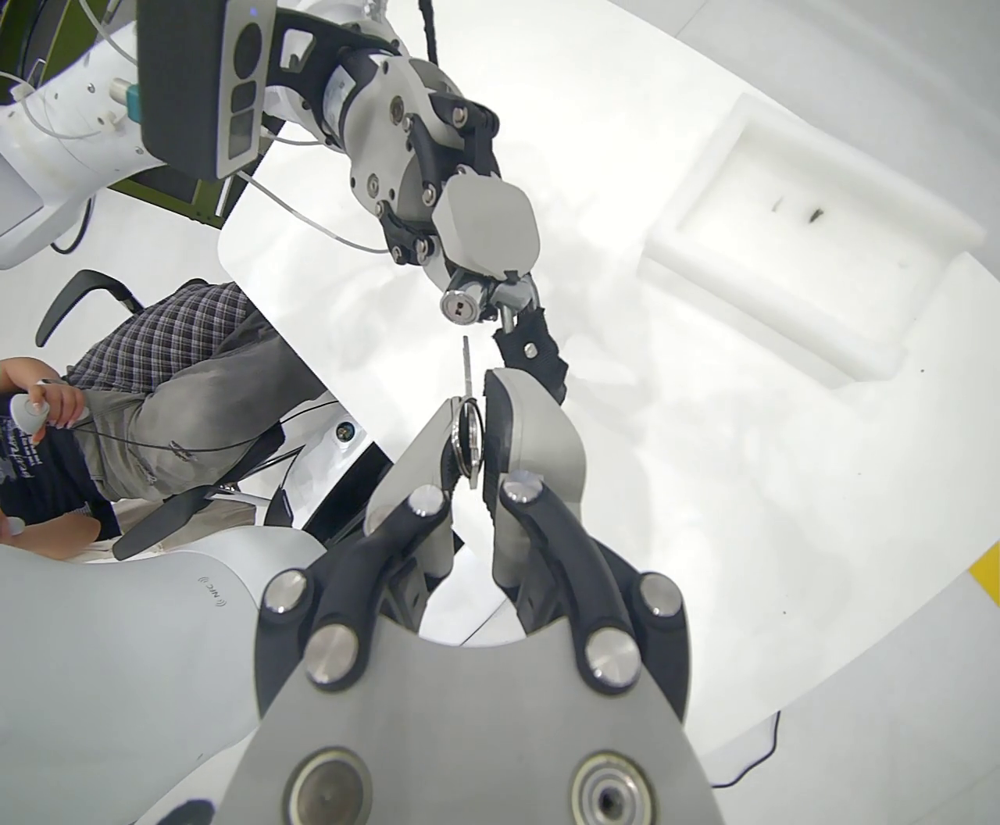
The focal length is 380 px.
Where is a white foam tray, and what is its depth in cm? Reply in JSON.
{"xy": [742, 308], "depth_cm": 37.5}
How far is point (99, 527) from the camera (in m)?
0.736
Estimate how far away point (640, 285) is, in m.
0.413
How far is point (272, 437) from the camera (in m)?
0.787
